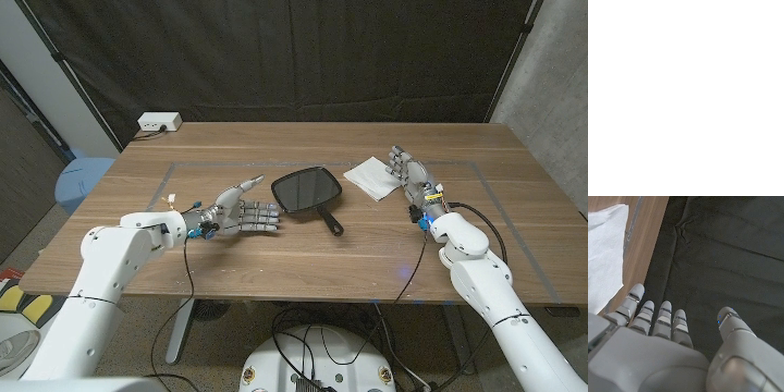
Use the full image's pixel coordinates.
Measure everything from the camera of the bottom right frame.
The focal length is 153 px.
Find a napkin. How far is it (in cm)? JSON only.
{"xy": [592, 252], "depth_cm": 20.1}
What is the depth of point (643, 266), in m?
0.502
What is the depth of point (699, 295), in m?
0.582
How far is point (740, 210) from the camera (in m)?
0.596
